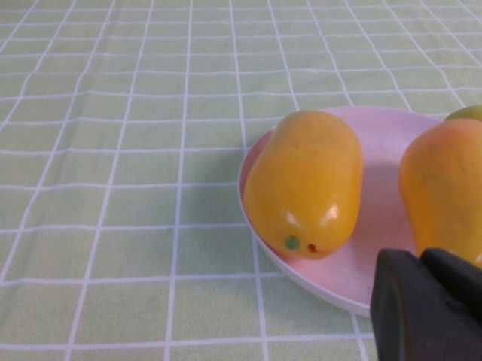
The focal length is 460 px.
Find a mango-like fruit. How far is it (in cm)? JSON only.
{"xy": [302, 195], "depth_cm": 22.7}
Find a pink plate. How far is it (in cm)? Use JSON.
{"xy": [340, 278], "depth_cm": 25.6}
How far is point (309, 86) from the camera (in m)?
0.415
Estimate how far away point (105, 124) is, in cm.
36.8
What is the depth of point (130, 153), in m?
0.341
